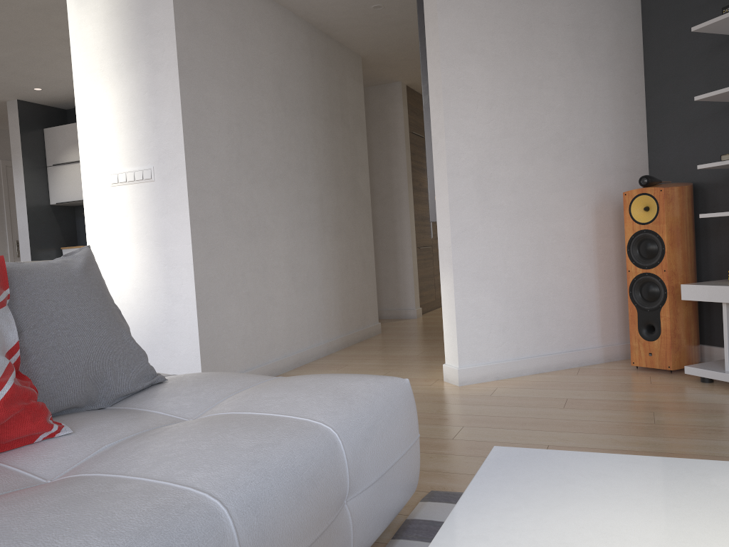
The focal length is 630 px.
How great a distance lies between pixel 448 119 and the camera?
135 inches

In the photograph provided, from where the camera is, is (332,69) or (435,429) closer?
(435,429)

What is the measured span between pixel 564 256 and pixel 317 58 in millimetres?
2461

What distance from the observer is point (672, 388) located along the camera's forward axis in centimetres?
311

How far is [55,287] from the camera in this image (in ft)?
5.30

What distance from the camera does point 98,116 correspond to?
358 cm

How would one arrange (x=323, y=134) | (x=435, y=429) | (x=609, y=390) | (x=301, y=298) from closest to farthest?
(x=435, y=429)
(x=609, y=390)
(x=301, y=298)
(x=323, y=134)

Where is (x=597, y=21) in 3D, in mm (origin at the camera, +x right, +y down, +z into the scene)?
(1397, -1508, 3783)

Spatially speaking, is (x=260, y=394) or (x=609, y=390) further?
(x=609, y=390)

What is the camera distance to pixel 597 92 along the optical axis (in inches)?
149

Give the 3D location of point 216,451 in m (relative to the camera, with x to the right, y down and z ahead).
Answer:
(-0.28, 0.34, 1.19)

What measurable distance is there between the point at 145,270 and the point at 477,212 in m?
1.87

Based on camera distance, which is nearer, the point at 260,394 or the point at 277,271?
the point at 260,394

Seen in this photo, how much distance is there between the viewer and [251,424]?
1359 millimetres

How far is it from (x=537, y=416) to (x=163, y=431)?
6.24ft

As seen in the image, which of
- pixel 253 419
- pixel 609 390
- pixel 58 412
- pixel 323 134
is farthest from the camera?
pixel 323 134

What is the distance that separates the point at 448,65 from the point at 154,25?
1.59m

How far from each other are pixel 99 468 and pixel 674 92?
3738 mm

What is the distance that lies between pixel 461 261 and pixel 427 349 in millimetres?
1410

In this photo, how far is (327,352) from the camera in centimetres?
475

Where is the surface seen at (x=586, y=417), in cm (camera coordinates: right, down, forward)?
(96, 62, 273)

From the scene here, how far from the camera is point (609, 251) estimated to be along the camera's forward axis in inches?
151

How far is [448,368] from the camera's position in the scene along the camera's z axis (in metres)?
3.55
